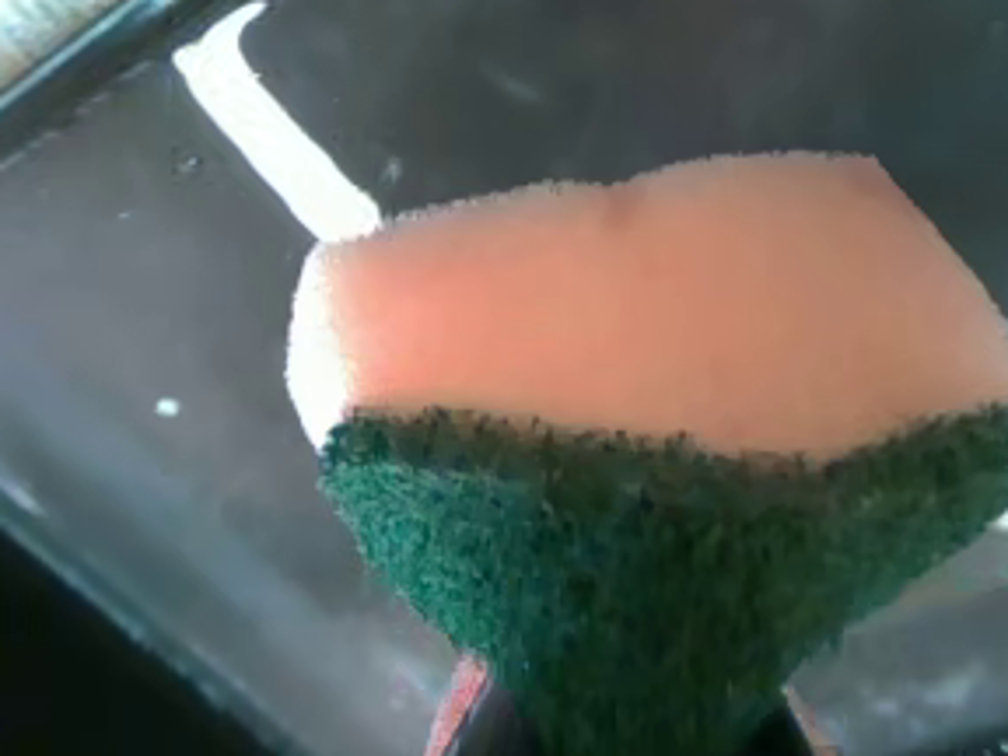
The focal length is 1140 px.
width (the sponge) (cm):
4.2
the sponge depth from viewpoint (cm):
6.6
